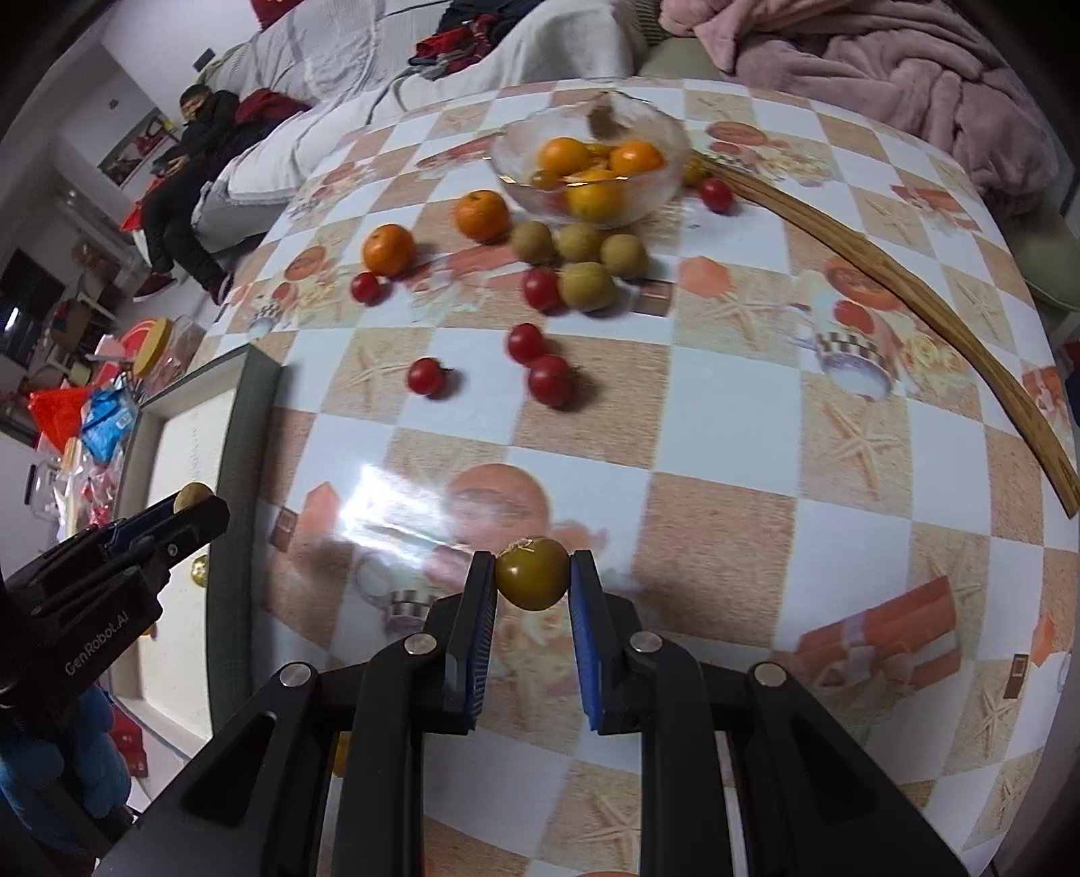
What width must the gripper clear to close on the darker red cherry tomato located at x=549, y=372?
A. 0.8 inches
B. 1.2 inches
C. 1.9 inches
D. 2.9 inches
A

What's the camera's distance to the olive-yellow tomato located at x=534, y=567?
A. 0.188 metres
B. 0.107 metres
B

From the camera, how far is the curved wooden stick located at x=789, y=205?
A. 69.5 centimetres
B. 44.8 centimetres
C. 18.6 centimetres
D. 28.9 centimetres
C

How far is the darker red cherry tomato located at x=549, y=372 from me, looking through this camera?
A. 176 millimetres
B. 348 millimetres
A

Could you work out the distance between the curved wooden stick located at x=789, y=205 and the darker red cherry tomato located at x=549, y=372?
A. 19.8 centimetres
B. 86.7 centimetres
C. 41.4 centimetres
A

